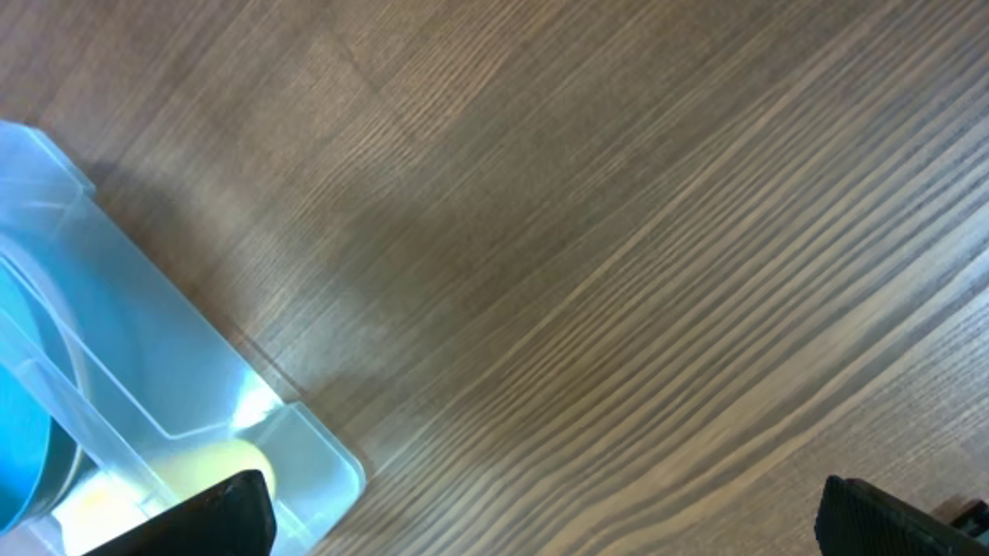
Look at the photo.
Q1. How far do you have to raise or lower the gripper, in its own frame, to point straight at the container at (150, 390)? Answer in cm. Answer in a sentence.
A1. The gripper's vertical error to the container at (150, 390), expressed in its own frame, is 10.1 centimetres down.

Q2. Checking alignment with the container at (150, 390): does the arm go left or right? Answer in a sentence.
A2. Measured against the claw, the container lies left.

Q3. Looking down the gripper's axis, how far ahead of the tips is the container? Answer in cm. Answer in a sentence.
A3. In the gripper's forward direction, the gap from the tips to the container measures 17.7 centimetres.

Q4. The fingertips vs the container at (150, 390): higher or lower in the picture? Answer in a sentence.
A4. The fingertips are lower in the picture.

